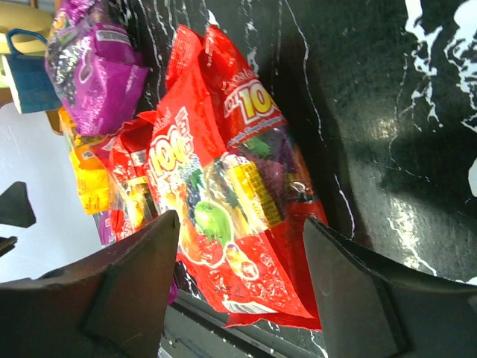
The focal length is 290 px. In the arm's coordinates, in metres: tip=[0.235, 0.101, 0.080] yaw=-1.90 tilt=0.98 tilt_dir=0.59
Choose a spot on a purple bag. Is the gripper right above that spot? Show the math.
Purple bag: pixel (97, 74)
Spot straight below the gripper: (269, 207)
Offset right in the image ≈ -0.243 m
Offset up in the image ≈ 0.075 m
Image right, in the arm's axes = (cos(yaw), sin(yaw)) = (cos(-1.90), sin(-1.90)) = (-0.323, -0.946)
Image up, in the arm's axes = (-sin(yaw), cos(yaw)) = (0.946, -0.323)
Move = offset right × image right + offset up × image up = -0.243 × (-0.323, -0.946) + 0.075 × (0.946, -0.323) = (0.149, 0.206) m
New position = tip + move = (0.235, 0.101) + (0.149, 0.206) = (0.384, 0.307) m
Length of the move = √(0.149² + 0.206²) = 0.254 m
Lined up (within 0.02 m)? 0.254 ≥ 0.02, so no
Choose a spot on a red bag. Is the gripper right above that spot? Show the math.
Red bag: pixel (226, 164)
Spot straight below the gripper: (269, 207)
Offset right in the image ≈ -0.025 m
Offset up in the image ≈ 0.022 m
Image right, in the arm's axes = (cos(yaw), sin(yaw)) = (cos(-1.90), sin(-1.90)) = (-0.323, -0.946)
Image up, in the arm's axes = (-sin(yaw), cos(yaw)) = (0.946, -0.323)
Move = offset right × image right + offset up × image up = -0.025 × (-0.323, -0.946) + 0.022 × (0.946, -0.323) = (0.029, 0.017) m
New position = tip + move = (0.235, 0.101) + (0.029, 0.017) = (0.264, 0.118) m
Length of the move = √(0.029² + 0.017²) = 0.034 m
Lined up (within 0.02 m)? 0.034 ≥ 0.02, so no
